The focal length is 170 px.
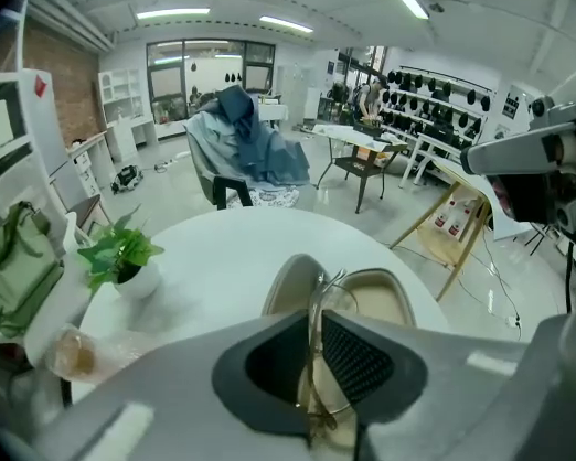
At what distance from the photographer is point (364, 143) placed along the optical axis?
101.6cm

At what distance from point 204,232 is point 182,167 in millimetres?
2424

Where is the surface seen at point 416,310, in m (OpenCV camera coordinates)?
(0.155, 0.101, 0.158)

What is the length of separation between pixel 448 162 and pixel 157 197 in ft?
7.861

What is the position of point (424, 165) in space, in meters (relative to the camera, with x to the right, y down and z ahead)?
(1.904, -0.931, 1.807)

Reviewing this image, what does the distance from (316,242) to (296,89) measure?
494.7cm

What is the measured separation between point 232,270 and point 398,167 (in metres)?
3.155

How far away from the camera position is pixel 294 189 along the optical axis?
0.776 meters

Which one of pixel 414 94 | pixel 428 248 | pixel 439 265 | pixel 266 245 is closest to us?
pixel 266 245

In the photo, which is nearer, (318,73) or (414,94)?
(414,94)

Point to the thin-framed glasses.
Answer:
(316,298)

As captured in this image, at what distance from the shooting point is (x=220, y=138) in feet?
2.069

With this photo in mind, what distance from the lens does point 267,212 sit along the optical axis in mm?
300

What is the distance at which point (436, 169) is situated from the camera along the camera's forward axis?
210.8cm

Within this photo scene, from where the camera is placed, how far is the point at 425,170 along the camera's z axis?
223.0 cm

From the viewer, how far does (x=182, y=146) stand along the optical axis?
286.4 cm

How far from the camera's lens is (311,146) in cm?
296.8

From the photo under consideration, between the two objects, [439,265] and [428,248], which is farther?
[439,265]
